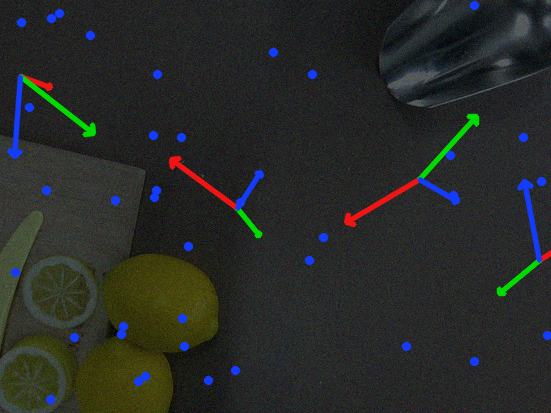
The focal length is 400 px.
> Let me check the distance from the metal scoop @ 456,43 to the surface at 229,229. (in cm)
22.4 cm.
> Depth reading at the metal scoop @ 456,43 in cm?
29.2 cm.
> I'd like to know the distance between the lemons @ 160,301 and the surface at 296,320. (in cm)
11.9 cm.
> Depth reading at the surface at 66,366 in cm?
30.3 cm.
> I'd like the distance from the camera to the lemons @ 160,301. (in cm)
27.0 cm.
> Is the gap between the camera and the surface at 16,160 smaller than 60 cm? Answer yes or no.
Yes.
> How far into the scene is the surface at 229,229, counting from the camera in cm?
32.9 cm.
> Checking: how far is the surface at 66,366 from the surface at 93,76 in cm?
22.9 cm.
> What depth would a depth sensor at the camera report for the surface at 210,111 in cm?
32.2 cm.
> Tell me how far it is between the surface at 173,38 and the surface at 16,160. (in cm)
15.7 cm.
